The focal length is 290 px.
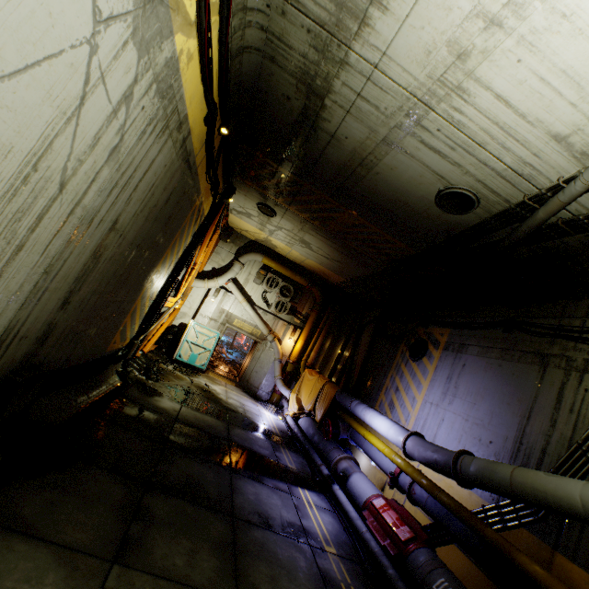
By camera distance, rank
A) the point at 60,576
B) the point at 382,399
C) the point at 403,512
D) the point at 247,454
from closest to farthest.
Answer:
the point at 60,576 → the point at 403,512 → the point at 247,454 → the point at 382,399

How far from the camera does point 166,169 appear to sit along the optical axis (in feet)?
15.8

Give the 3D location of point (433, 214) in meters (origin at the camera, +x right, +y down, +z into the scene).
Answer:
(3.28, -1.87, 6.92)

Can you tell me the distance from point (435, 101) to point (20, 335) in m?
6.39

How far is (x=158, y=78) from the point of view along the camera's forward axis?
3395 millimetres

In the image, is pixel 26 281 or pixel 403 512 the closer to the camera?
pixel 26 281

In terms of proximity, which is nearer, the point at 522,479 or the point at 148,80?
the point at 148,80

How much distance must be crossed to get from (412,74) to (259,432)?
9.96 m

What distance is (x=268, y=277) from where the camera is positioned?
50.3ft

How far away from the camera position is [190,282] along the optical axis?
13914 millimetres

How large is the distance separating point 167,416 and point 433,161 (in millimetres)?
8358

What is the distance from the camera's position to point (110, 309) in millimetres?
5707

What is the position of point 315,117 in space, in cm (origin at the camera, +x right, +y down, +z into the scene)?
(41, -352, 585)

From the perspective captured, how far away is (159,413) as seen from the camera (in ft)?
24.3

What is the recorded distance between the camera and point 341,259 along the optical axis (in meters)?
12.4

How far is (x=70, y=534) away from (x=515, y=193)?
8.14 metres

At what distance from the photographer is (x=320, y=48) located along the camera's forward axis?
4.52 metres

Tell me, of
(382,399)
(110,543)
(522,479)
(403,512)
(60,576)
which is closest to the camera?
(60,576)

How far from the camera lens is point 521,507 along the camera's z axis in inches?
205

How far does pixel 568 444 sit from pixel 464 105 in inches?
231

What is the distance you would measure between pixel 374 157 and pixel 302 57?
226 cm

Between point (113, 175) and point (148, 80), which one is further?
point (113, 175)

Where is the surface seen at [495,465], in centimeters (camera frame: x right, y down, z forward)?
(332, 282, 486)
